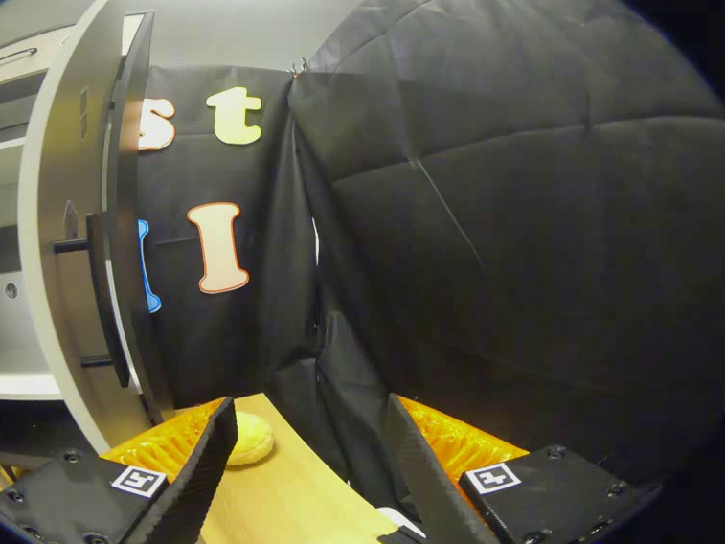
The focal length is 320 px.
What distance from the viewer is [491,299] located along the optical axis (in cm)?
44.9

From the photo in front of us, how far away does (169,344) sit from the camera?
0.768 meters

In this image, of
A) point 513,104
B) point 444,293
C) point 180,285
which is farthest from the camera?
point 180,285

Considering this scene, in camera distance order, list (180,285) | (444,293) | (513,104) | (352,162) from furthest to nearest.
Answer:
(180,285)
(352,162)
(444,293)
(513,104)

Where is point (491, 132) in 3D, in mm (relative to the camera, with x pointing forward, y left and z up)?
(383, -200, 229)

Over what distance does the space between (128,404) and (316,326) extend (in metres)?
0.808

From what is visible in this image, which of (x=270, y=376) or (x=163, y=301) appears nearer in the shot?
(x=163, y=301)

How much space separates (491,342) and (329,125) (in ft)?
2.343

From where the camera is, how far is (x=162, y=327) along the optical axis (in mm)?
753

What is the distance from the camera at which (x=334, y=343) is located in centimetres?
101.4

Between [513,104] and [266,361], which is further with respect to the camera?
[266,361]

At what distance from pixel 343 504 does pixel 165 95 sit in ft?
4.507

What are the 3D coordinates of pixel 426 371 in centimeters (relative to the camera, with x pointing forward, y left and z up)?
(62.9, -14.6, -24.2)

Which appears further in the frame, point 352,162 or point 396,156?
point 352,162

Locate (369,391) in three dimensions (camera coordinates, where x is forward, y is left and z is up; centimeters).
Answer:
(92.5, -3.3, -43.4)

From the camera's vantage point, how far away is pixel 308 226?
101.1cm

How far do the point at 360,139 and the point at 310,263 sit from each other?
0.516 metres

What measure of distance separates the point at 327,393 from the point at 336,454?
1.096 ft

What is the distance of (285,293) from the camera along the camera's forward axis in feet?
3.323

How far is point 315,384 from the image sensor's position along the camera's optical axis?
3.389 ft

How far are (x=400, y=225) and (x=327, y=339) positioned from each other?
0.601m

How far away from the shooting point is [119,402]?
0.695 ft

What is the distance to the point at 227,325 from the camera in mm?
905
